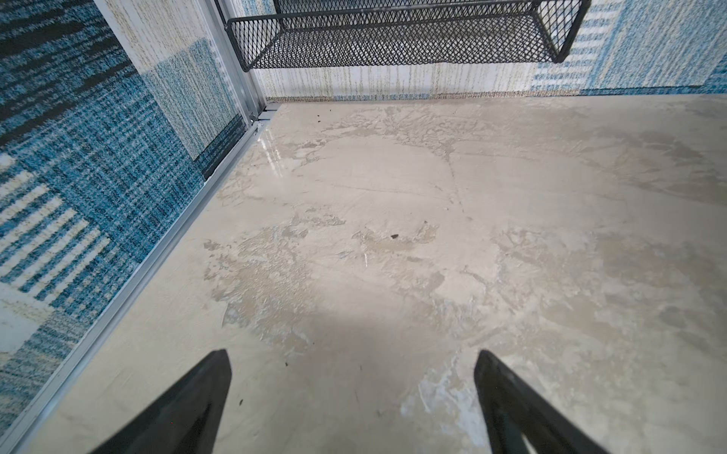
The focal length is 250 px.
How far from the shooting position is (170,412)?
2.64 inches

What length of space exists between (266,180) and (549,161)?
0.989ft

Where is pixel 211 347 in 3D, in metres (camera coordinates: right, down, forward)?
(-0.098, 0.085, 0.180)

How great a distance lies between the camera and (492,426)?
3.26 inches

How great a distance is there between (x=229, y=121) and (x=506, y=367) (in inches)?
18.66

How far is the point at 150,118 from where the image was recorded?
0.30 meters

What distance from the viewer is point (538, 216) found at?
0.703ft

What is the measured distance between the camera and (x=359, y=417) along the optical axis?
14.3 cm

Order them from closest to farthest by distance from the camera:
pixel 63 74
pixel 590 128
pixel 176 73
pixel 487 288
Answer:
pixel 487 288 < pixel 63 74 < pixel 590 128 < pixel 176 73

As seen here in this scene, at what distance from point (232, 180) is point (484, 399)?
0.30 m

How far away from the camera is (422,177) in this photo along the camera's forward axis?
26.5 cm

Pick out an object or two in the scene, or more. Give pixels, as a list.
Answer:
- black mesh shelf (397, 35)

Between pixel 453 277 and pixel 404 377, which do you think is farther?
pixel 453 277

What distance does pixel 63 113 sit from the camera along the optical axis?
0.23m

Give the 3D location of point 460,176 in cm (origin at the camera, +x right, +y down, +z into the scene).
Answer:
(11.3, -4.0, 25.8)

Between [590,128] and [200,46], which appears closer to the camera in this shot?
[590,128]

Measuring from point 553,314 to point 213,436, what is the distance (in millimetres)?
194

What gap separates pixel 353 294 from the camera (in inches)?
7.51
